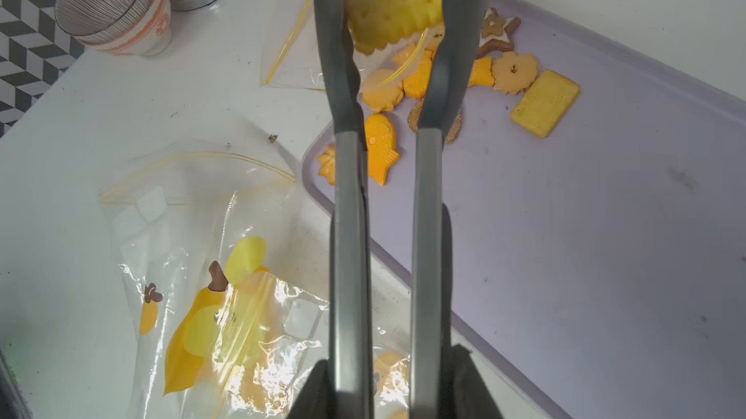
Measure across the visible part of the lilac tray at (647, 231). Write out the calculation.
True size ≈ 28.0 cm
Opposite edges: (554, 417), (705, 84)
Size in pixels = √((705 - 554)² + (417 - 84)²) = 366 px
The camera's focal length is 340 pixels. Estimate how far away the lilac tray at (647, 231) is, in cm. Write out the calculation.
Depth = focal length × true size / size in pixels = 340 × 28.0 / 366 = 26.0 cm
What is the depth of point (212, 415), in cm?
26.7
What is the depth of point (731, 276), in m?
0.24
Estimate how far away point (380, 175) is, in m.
0.31
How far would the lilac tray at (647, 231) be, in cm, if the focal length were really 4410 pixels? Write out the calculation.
Depth = focal length × true size / size in pixels = 4410 × 28.0 / 366 = 337.4 cm
